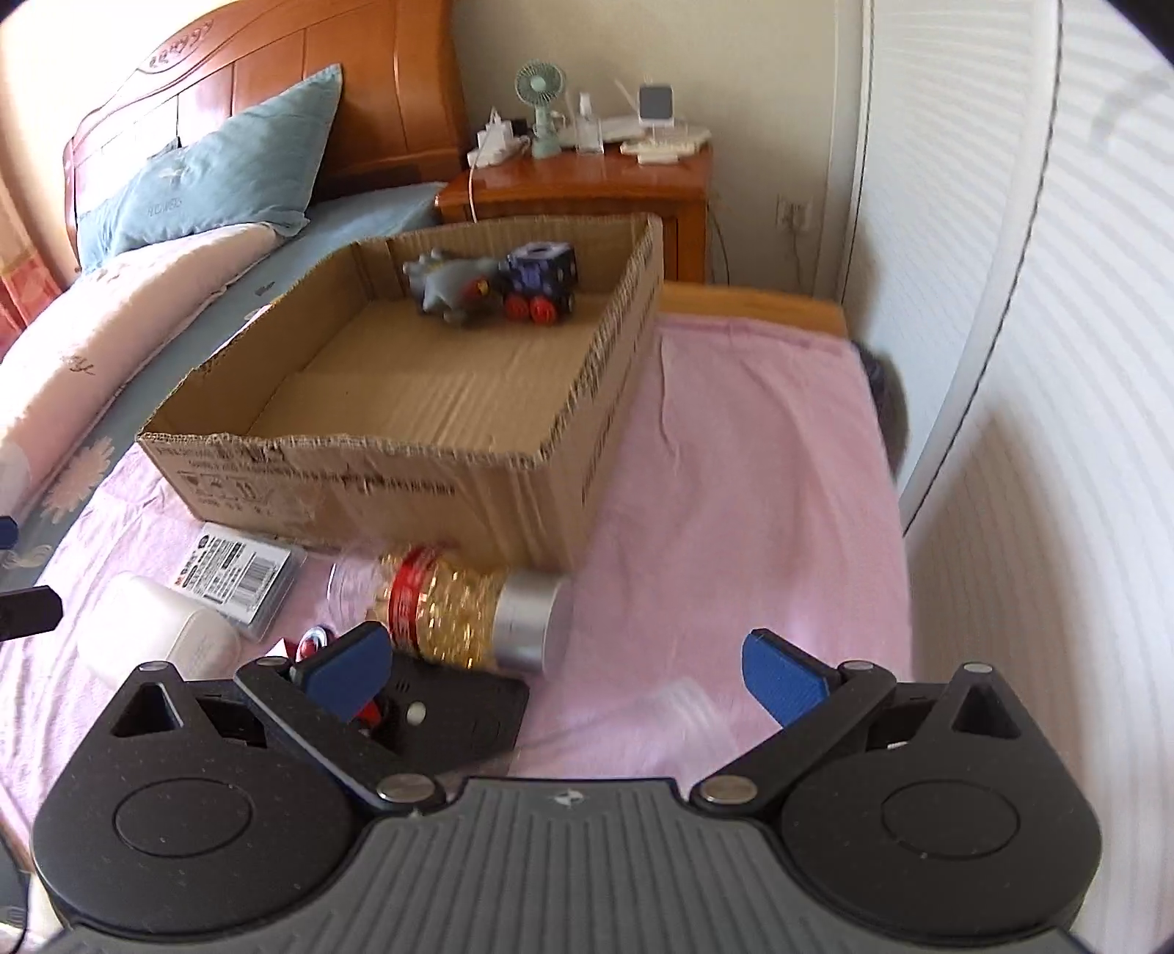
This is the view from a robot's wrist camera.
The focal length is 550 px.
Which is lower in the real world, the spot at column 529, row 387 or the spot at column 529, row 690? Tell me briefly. The spot at column 529, row 690 is lower.
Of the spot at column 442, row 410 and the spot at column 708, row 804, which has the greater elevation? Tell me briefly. It's the spot at column 708, row 804.
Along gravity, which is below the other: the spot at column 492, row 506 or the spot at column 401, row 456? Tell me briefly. The spot at column 492, row 506 is lower.
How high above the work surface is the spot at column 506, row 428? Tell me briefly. Its height is 19 millimeters.
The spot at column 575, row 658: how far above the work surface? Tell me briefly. Its height is 0 millimeters.
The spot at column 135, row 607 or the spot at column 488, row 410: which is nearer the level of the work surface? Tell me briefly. The spot at column 488, row 410 is lower.
